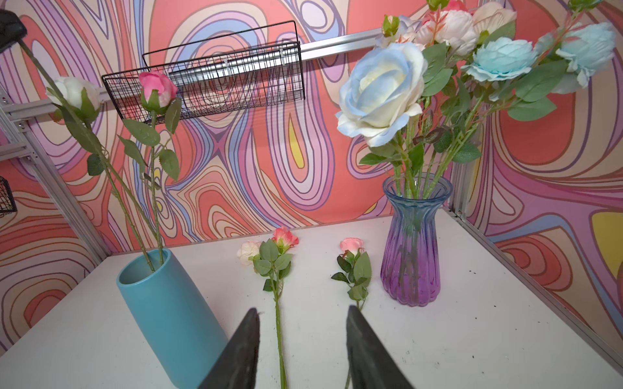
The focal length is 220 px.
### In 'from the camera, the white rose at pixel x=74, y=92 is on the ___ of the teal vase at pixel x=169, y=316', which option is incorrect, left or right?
right

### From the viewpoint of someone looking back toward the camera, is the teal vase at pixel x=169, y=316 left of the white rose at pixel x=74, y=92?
yes

